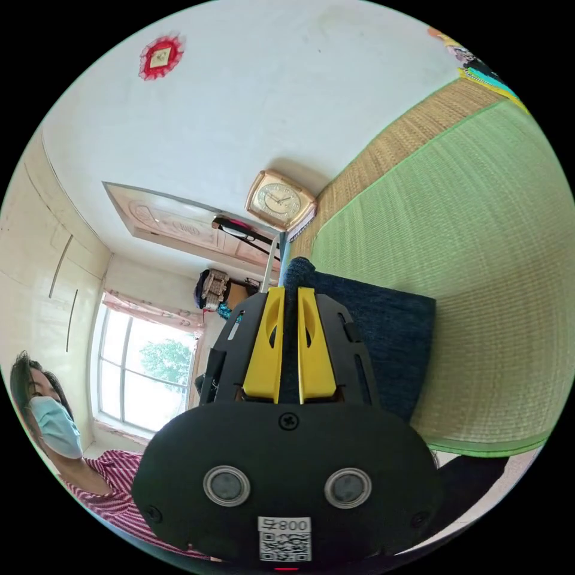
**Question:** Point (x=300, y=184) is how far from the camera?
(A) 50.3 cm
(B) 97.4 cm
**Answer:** (B) 97.4 cm

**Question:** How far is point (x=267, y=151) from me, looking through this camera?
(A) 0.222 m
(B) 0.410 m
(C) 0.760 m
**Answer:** (C) 0.760 m

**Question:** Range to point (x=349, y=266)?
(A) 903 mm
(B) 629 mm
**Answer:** (B) 629 mm

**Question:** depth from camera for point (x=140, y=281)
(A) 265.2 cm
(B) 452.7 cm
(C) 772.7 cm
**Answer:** (A) 265.2 cm

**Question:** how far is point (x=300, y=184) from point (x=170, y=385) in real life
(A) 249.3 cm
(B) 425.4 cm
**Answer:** (B) 425.4 cm

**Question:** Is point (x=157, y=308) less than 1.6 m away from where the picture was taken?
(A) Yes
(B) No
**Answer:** (B) No

